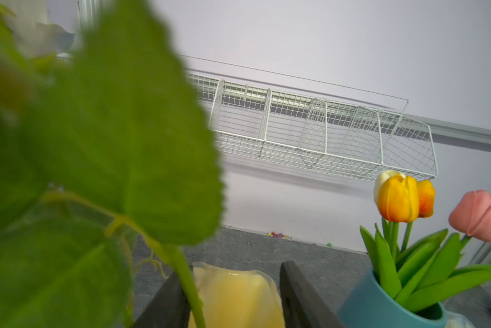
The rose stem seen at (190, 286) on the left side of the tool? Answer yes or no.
Yes.

